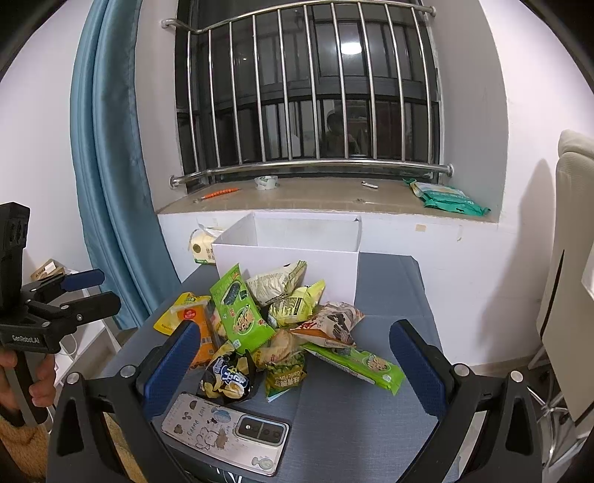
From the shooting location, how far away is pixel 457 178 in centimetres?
72.8

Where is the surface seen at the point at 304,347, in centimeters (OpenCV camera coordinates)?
(1.5, 12.1, 28.8)

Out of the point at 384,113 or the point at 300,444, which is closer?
the point at 300,444

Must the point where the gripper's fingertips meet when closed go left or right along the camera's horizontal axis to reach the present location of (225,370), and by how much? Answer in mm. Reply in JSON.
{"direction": "left", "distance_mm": 83}

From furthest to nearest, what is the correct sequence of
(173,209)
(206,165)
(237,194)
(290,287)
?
(206,165)
(237,194)
(173,209)
(290,287)

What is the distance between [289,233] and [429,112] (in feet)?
2.713

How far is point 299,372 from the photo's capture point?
0.901 ft

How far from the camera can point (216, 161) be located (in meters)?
1.069

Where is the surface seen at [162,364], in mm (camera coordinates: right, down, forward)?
(-49, 41, 69)

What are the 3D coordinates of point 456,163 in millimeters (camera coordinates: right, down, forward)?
(688, -388, 720)

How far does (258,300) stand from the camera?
377 millimetres

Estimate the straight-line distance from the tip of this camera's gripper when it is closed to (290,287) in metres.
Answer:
0.217

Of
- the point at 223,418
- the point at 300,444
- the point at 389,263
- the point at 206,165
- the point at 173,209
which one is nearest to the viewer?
the point at 300,444

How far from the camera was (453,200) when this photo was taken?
54.8cm

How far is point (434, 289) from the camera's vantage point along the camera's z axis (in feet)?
2.017

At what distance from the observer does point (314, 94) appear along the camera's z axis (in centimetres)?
78.9

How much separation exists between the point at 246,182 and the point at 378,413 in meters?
1.088

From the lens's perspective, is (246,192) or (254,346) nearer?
(254,346)

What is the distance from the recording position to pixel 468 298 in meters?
0.596

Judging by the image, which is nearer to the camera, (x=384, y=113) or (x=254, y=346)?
(x=254, y=346)

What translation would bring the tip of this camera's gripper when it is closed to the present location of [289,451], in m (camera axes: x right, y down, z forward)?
(-0.005, 0.191, 0.063)

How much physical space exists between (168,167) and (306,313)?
89.9cm

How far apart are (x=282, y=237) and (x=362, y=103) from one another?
73.3cm

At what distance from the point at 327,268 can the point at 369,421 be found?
25.4 centimetres

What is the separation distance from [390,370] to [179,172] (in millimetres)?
1082

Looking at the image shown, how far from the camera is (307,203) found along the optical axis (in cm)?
66.3

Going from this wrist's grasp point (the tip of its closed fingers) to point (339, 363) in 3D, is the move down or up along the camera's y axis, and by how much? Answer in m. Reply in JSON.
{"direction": "down", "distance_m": 0.098}
